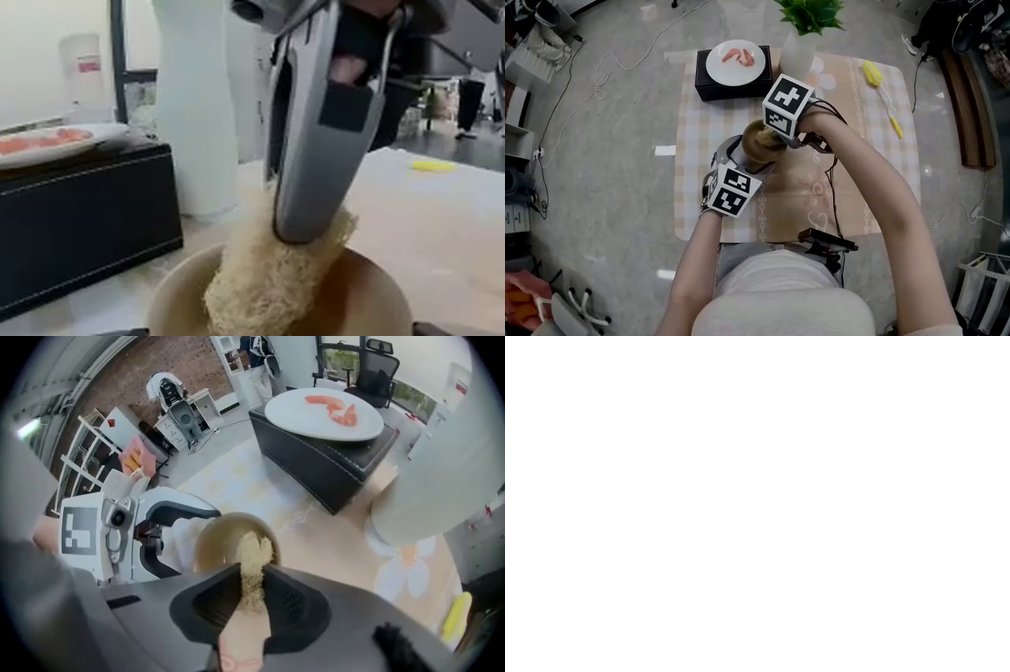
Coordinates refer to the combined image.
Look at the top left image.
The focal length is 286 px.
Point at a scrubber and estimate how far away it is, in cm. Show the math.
Pixel: (252, 280)
Opposite edges: (224, 251), (317, 295)
Apparent span = √((317 - 224)² + (295 - 251)²) = 103 px
Actual span ≈ 5.4 cm
Distance from the camera = focal length × actual span / apparent span = 286 × 5.4 / 103 = 15.0 cm
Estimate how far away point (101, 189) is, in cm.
18.6
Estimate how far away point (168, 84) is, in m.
0.270
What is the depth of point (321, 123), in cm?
11.8
